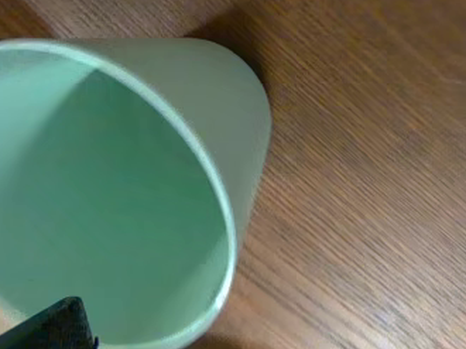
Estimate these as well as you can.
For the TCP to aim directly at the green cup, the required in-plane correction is 7.0 cm left and 0.9 cm up.
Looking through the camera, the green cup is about 15.6 cm away.
